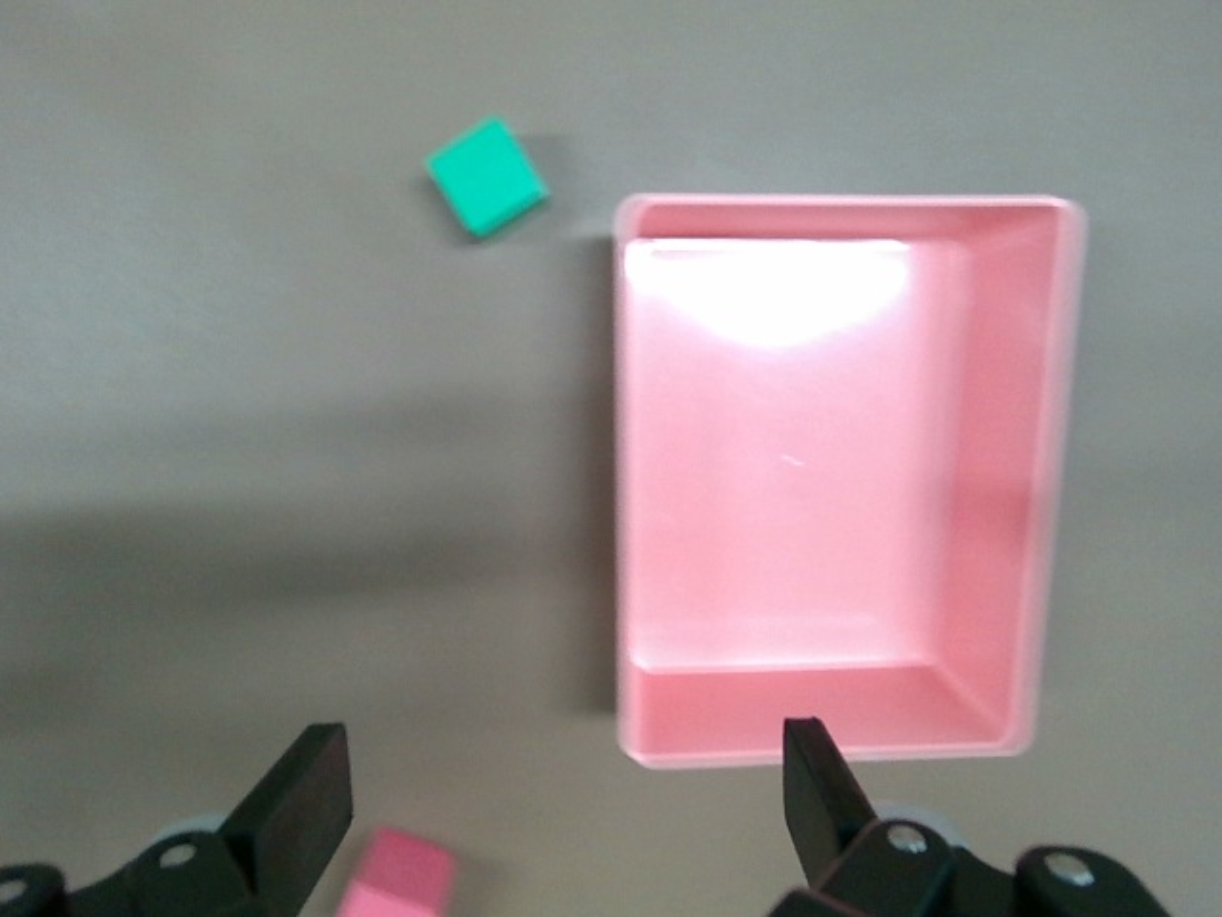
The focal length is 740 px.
**Question:** Hey, how wide's the green cube at pixel <482, 170>?
1. 10.4 cm 2. 5.0 cm
**Answer:** 2

**Question:** For the green cube at pixel <482, 170> and the pink bin at pixel <842, 383>, whose distance to the camera is larger?
1. the green cube 2. the pink bin
**Answer:** 2

